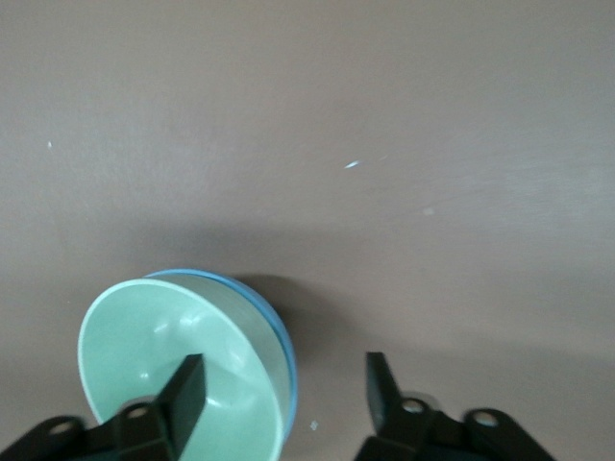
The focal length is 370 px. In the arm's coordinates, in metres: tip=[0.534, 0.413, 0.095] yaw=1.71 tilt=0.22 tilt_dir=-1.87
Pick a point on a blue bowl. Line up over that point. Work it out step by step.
Blue bowl: at (282, 339)
Going straight down, the gripper lands at: (319, 315)
Gap right in the image: about -0.015 m
Gap up in the image: about -0.003 m
Image right, in the arm's axes = (cos(yaw), sin(yaw)) = (cos(1.71), sin(1.71)) = (-0.139, 0.990)
Image up, in the arm's axes = (-sin(yaw), cos(yaw)) = (-0.990, -0.139)
Move = gap right * image right + gap up * image up = -0.015 * (-0.139, 0.990) + (-0.003) * (-0.990, -0.139) = (0.005, -0.014) m
Goal = tip + move = (0.534, 0.413) + (0.005, -0.014) = (0.539, 0.399) m
Length of the move = sqrt(0.005^2 + (-0.014)^2) = 0.015 m
Already lined up (within 0.02 m)? 0.015 < 0.02, so yes
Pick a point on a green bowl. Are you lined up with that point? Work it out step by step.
Green bowl: at (163, 356)
Going straight down, the gripper lands at: (319, 315)
Gap right in the image: about -0.098 m
Gap up in the image: about -0.023 m
Image right, in the arm's axes = (cos(yaw), sin(yaw)) = (cos(1.71), sin(1.71)) = (-0.139, 0.990)
Image up, in the arm's axes = (-sin(yaw), cos(yaw)) = (-0.990, -0.139)
Move = gap right * image right + gap up * image up = -0.098 * (-0.139, 0.990) + (-0.023) * (-0.990, -0.139) = (0.036, -0.094) m
Goal = tip + move = (0.534, 0.413) + (0.036, -0.094) = (0.570, 0.319) m
Length of the move = sqrt(0.036^2 + (-0.094)^2) = 0.101 m
Lined up (within 0.02 m)? 0.101 >= 0.02, so no
